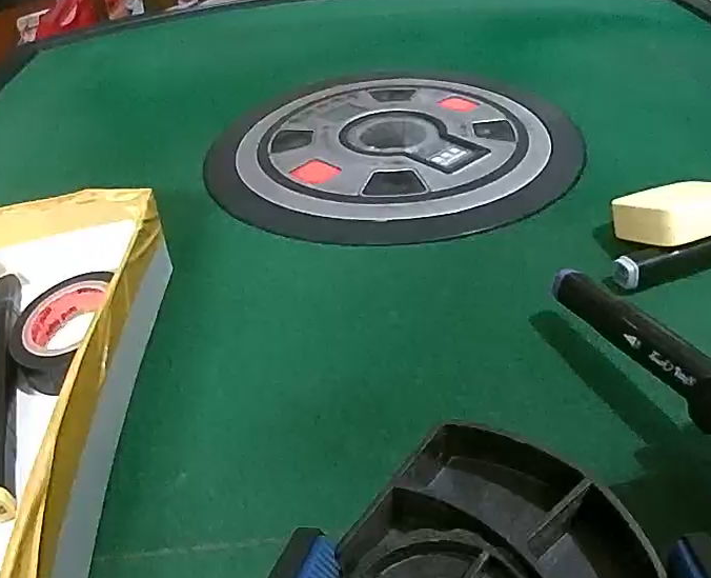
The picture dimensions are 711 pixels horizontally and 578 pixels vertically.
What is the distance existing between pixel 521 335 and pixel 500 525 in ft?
0.471

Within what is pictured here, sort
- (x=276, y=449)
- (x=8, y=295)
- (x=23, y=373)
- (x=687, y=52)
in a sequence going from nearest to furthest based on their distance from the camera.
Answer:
(x=276, y=449) < (x=23, y=373) < (x=8, y=295) < (x=687, y=52)

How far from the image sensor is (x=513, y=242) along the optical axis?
0.298 m

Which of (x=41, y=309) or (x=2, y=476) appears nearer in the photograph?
(x=2, y=476)

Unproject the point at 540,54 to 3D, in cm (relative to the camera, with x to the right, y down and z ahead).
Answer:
(14.8, -20.4, 51.2)

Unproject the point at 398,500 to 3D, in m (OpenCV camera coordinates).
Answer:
(0.008, 0.041, 0.121)

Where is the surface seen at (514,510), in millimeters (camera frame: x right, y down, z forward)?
(30, 42, 116)

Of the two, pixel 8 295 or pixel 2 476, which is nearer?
pixel 2 476

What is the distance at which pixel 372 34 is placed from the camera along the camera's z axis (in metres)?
0.569

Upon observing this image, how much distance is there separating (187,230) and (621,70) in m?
0.370

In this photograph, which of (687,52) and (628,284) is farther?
(687,52)

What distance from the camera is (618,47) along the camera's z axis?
0.529 m

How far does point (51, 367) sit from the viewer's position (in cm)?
23.7

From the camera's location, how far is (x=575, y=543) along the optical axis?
0.108 metres

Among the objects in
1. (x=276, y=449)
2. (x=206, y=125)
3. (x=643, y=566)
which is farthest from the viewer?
(x=206, y=125)

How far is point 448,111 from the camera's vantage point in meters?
0.416

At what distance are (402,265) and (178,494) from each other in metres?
0.142

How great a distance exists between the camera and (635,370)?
229 millimetres

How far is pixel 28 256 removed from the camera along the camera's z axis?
29.3cm

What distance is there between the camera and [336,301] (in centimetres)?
27.6

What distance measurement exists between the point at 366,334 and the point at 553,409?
8.0 centimetres

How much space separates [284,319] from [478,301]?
8.1 centimetres

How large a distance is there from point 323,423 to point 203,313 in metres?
0.086
